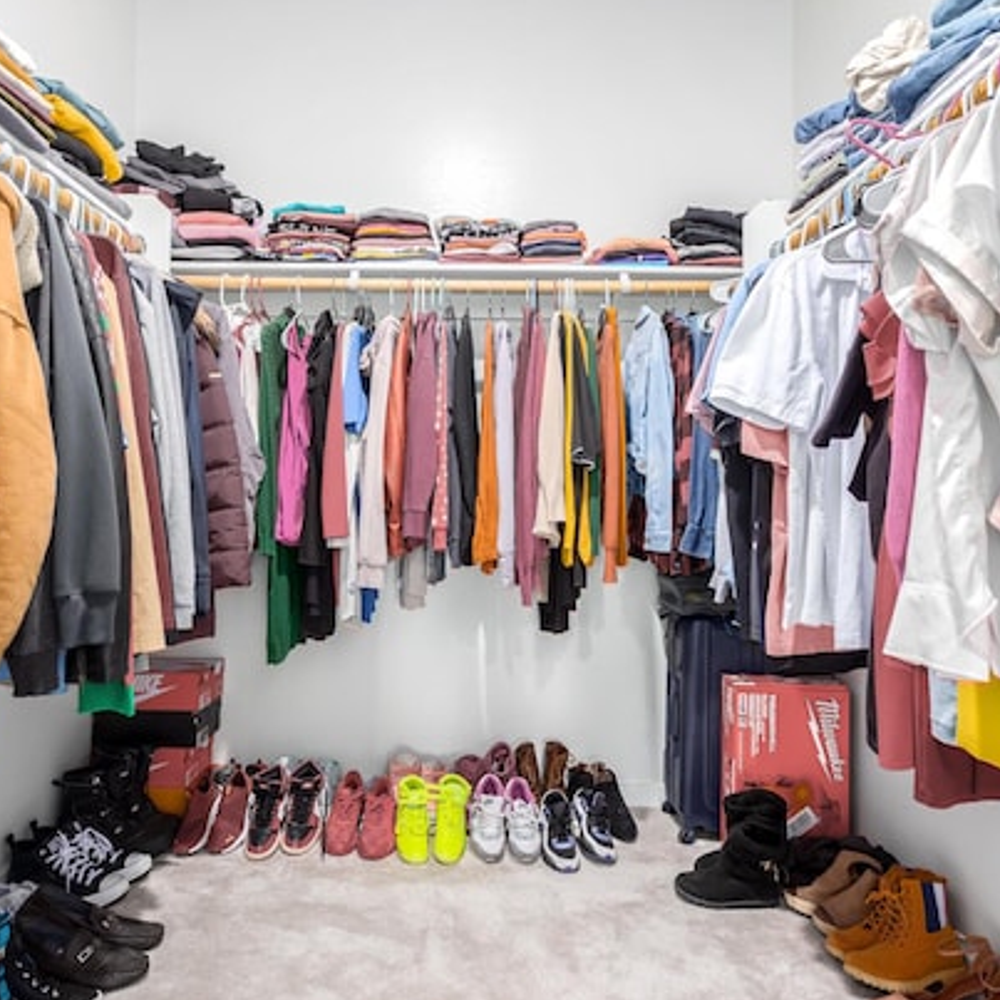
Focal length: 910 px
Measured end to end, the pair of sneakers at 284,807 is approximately 0.30 m.
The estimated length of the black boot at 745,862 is 0.32 m.
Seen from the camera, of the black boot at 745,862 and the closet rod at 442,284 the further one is the closet rod.
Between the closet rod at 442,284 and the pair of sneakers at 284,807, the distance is 1.65 m.
